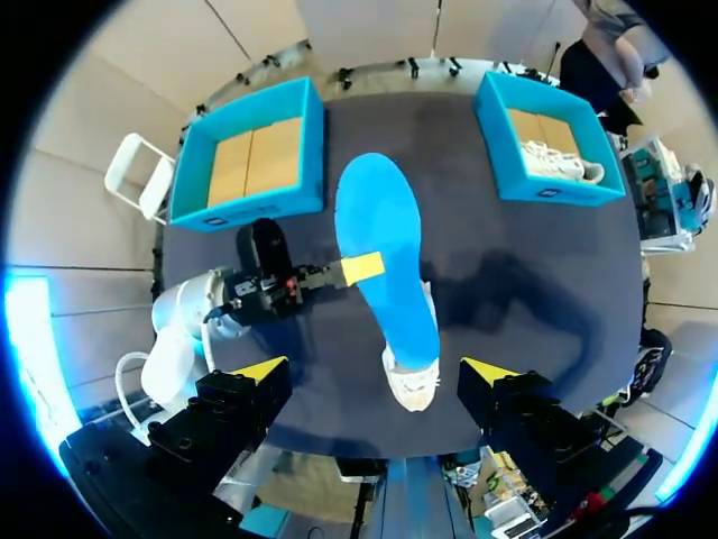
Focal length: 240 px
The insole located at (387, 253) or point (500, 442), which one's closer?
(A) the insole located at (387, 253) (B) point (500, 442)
(B)
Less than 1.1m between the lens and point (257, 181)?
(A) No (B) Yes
(B)
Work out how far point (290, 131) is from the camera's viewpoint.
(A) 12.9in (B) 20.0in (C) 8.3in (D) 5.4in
(B)
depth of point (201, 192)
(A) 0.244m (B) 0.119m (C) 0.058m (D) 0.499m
(D)
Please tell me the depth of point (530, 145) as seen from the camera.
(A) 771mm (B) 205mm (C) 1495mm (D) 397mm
(D)
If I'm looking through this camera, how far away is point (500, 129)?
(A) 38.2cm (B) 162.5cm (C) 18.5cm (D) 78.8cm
(A)
